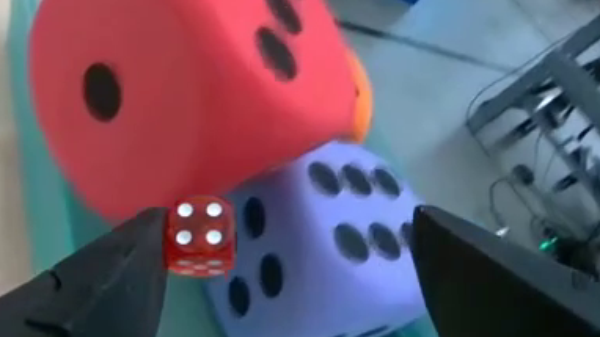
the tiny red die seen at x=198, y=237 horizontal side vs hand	Left.
